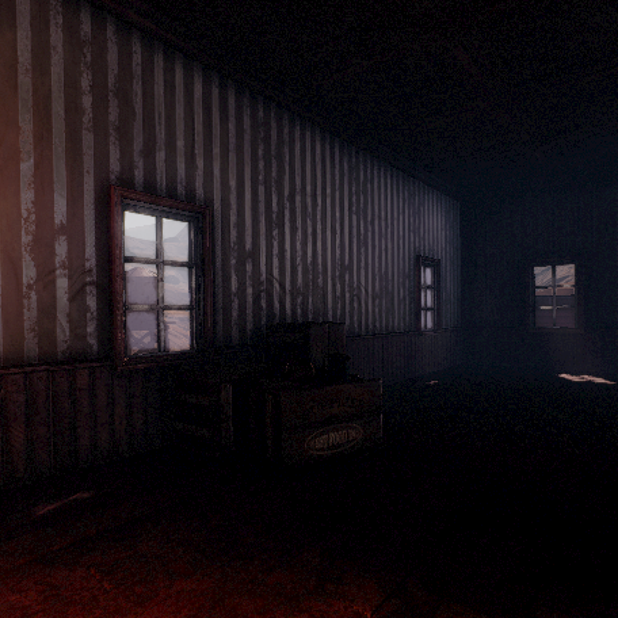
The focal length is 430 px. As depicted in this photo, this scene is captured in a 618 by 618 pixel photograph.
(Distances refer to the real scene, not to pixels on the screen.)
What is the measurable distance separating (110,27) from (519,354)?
29.8 ft

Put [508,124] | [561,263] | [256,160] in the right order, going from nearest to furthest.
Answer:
[256,160] < [508,124] < [561,263]

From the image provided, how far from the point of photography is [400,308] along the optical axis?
783 centimetres

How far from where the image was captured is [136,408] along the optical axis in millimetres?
3755

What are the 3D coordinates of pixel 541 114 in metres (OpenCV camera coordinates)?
(3.25, -2.71, 6.20)

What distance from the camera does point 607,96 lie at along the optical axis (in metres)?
5.73

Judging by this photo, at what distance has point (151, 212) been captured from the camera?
397 cm

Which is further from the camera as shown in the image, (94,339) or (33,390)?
(94,339)

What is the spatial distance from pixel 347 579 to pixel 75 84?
3938mm

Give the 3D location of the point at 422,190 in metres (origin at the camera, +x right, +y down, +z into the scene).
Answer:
(2.22, -2.32, 8.62)

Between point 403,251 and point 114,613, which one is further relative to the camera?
point 403,251

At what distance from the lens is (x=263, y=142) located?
5140 mm

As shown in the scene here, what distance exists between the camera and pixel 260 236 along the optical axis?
507 cm

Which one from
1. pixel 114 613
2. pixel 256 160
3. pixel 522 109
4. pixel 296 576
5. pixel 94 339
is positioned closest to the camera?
pixel 114 613

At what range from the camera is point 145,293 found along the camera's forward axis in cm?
2508

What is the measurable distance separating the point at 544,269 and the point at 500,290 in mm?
75882

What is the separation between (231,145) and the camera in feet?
15.5

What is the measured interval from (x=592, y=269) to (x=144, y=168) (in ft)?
27.9

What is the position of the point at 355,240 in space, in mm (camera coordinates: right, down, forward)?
(713, -1043, 6686)

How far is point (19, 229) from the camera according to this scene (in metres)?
3.13

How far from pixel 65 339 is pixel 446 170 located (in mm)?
7472

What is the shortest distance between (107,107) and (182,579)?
11.7 feet

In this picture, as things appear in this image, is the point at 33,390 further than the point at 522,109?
No
